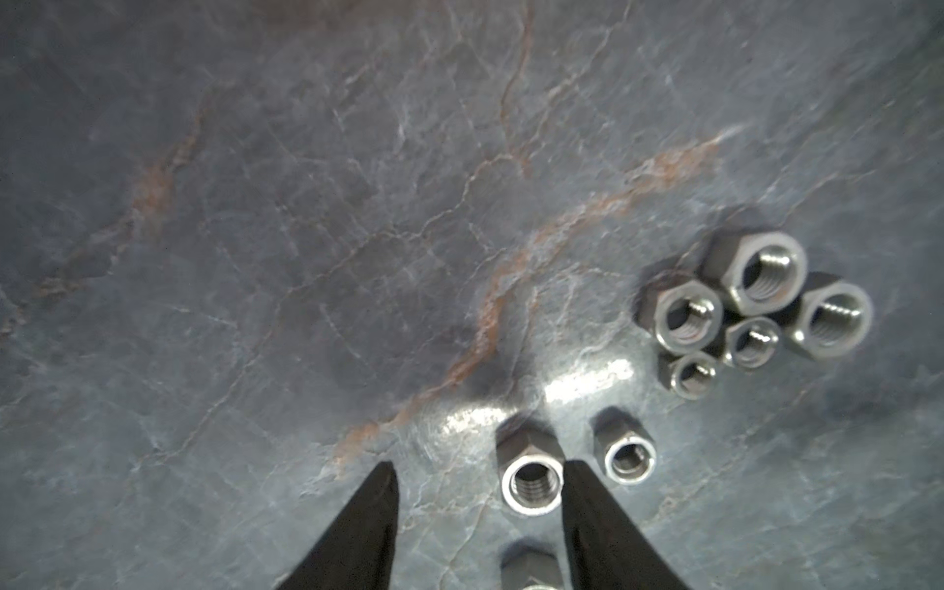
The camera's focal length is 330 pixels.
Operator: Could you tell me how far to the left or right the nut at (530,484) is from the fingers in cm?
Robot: right 2.0
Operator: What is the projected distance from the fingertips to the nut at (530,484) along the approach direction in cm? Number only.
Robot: 1.8
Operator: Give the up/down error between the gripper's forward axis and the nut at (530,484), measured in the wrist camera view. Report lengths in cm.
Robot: down 2.9
